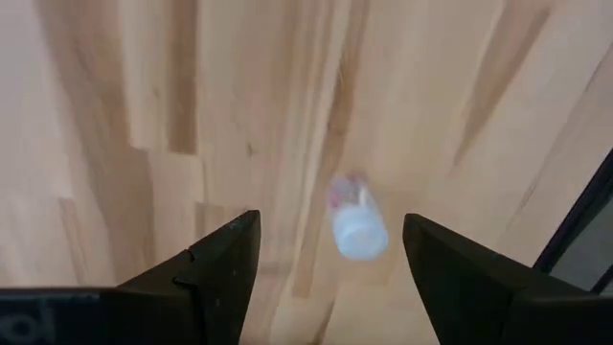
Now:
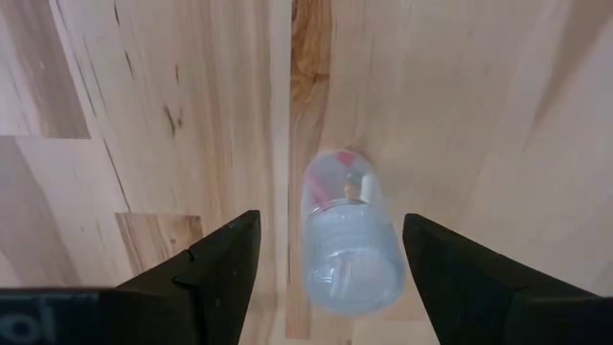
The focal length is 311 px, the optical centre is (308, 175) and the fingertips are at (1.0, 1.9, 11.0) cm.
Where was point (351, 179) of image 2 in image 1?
[353, 192]
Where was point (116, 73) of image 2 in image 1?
[224, 120]
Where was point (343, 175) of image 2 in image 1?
[349, 189]
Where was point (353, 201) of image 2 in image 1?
[355, 205]
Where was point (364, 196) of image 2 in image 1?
[361, 203]
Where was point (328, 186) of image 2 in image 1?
[340, 195]
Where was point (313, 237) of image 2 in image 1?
[329, 227]
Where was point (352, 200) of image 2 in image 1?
[354, 204]
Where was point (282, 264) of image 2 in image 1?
[298, 243]
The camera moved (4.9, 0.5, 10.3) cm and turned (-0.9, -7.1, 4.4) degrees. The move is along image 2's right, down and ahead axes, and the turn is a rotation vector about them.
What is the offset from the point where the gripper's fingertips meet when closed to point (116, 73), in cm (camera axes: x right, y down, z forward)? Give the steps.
Match in image 1: (224, 120)
Lens distortion: small
With the camera's turn undone = (224, 120) rotated by (0.9, 7.1, -4.4) degrees = (260, 121)
Disparity in x = 260 - 116 = 144 px
Pixels from centre = 260 - 308 = -48 px
Depth = (focal length * move right - pixels from centre * move ahead) / disparity = (311 * 4.9 - (-48) * 10.3) / 144 = (1523.9 - (-494.4)) / 144 = 2018.3 / 144 = 14.0 cm
Right of the camera ~ -8.8 cm
Down from the camera ~ -4.6 cm
From the fingertips = (right, down, depth) - fingertips = (-8.8, -4.6, 14.0) - (1.0, 1.9, 11.0) = (-9.8, -6.5, 3.0) cm
Between the fingers? no
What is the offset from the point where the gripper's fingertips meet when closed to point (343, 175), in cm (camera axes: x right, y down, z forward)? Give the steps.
Match in image 1: (349, 189)
Lens distortion: small
With the camera's turn undone = (349, 189) rotated by (0.9, 7.1, -4.4) degrees = (390, 180)
Disparity in x = 390 - 343 = 47 px
Pixels from centre = 390 - 308 = 82 px
Depth = (focal length * move right - pixels from centre * move ahead) / disparity = (311 * 4.9 - 82 * 10.3) / 47 = (1523.9 - 844.6) / 47 = 679.3 / 47 = 14.5 cm
Right of the camera = (x - centre x) * depth / focal length = (343 - 308) * 14.5 / 311 = 1.6 cm
Down from the camera = (y - centre y) * depth / focal length = (175 - 175) * 14.5 / 311 = 0.0 cm
From the fingertips = (right, down, depth) - fingertips = (1.6, 0.0, 14.5) - (1.0, 1.9, 11.0) = (0.6, -1.9, 3.5) cm
Between the fingers? no
